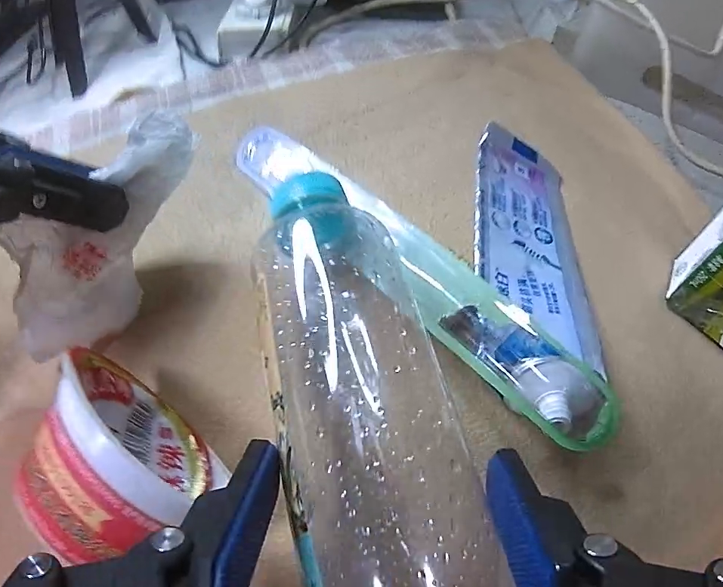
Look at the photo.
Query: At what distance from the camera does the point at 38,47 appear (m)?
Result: 0.338 meters.
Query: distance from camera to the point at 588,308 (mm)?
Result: 206 millimeters.
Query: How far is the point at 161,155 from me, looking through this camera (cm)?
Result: 15.9 centimeters.
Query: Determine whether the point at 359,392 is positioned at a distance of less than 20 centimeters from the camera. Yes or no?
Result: Yes.
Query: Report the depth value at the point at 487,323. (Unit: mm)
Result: 175 millimeters.
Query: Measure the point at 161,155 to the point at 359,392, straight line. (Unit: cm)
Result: 11.6 centimeters.
